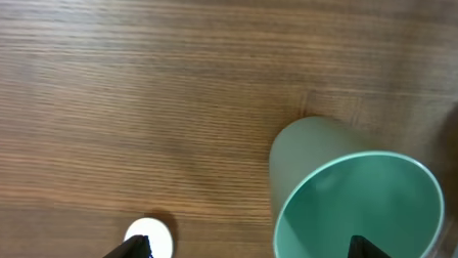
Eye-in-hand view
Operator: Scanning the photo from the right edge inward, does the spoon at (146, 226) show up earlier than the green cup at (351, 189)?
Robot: No
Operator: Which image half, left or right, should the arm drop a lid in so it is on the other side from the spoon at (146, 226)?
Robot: Right
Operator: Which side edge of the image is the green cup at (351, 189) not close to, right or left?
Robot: Left
